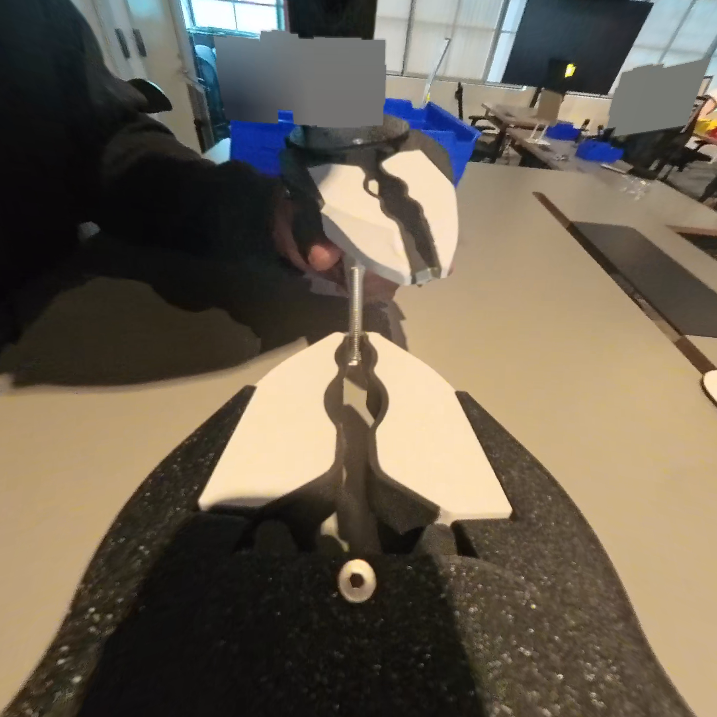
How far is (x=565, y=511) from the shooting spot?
0.06m

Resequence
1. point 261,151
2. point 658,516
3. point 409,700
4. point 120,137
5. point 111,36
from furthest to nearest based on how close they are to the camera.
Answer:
1. point 111,36
2. point 261,151
3. point 120,137
4. point 658,516
5. point 409,700

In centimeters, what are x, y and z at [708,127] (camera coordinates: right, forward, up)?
(396.3, 366.8, 263.0)

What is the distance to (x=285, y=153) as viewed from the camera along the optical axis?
185mm

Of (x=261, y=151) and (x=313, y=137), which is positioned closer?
(x=313, y=137)

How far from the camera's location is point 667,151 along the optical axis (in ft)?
11.89

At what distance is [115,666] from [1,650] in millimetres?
155

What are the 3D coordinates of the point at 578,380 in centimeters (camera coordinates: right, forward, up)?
(17.1, 25.3, -1.7)

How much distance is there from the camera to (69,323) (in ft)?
0.81

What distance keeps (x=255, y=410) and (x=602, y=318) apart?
1.157 ft

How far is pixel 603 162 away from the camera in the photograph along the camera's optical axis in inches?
106.30

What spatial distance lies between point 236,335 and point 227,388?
5.4 centimetres

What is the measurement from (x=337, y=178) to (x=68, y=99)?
0.850 feet

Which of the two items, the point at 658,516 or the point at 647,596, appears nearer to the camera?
the point at 647,596

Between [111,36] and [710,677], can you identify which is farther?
[111,36]

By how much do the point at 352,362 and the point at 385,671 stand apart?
0.10 m

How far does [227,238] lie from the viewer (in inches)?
10.97

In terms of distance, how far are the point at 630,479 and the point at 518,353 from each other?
109 millimetres

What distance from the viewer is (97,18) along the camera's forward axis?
2.05 m

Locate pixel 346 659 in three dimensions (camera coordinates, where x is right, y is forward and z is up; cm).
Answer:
(-0.2, 4.1, -3.9)

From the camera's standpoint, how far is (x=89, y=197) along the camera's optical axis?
0.976 ft

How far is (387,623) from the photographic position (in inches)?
1.75

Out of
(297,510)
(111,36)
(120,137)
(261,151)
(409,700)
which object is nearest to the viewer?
(409,700)
